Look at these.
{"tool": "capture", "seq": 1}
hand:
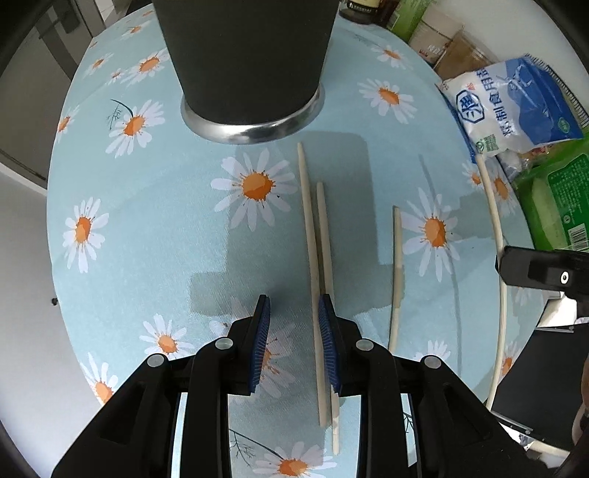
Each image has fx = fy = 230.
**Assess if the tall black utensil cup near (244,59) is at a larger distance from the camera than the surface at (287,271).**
No.

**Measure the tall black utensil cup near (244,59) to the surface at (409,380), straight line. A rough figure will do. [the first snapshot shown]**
16 centimetres.

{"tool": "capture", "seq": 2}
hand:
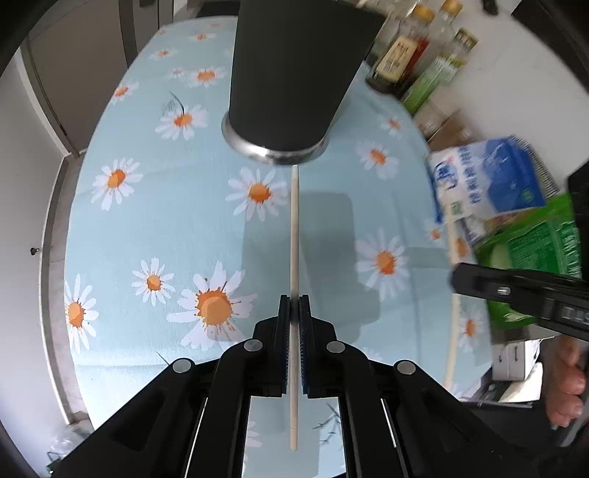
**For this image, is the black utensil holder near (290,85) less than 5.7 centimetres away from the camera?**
No.

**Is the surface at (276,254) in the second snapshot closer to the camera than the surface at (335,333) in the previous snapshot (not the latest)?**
No.

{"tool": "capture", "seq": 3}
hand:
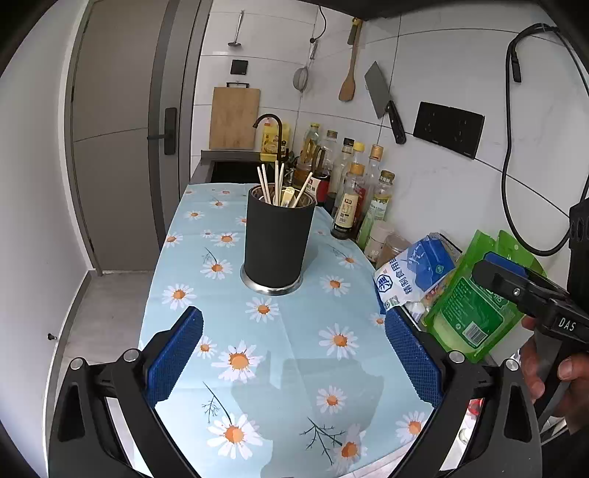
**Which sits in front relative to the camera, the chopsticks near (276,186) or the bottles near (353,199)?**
The chopsticks.

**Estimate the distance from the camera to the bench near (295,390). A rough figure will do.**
25 centimetres.

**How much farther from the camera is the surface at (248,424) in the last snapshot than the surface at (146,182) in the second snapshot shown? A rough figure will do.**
3 centimetres.

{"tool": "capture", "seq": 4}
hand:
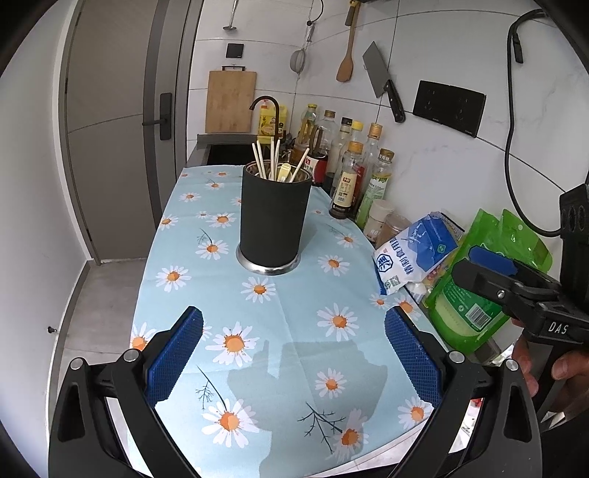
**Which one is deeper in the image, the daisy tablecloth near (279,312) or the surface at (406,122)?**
The surface at (406,122).

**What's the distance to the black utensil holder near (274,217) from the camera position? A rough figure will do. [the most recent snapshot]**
33 centimetres.

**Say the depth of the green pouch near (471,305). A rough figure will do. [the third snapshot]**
27 centimetres.

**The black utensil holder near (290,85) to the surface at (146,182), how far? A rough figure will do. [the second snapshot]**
15 centimetres.

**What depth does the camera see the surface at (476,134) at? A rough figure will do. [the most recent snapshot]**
27 centimetres.

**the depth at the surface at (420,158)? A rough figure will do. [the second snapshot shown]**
27 centimetres.

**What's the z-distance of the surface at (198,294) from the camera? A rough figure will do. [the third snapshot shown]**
36 centimetres.

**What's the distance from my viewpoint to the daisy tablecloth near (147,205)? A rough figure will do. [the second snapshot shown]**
17 centimetres.

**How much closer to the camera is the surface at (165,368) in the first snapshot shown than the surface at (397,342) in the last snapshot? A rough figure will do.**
3 centimetres.

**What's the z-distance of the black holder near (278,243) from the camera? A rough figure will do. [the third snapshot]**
34 centimetres.

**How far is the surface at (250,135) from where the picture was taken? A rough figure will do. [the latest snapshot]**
116 centimetres.

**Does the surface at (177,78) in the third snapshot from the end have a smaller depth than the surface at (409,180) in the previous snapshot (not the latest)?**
Yes.

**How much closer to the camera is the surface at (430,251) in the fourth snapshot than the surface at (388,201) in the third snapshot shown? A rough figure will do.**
16 centimetres.

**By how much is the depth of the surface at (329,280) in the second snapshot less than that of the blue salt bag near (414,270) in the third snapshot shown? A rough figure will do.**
21 centimetres.

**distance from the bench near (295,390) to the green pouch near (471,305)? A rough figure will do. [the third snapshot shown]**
30 centimetres.

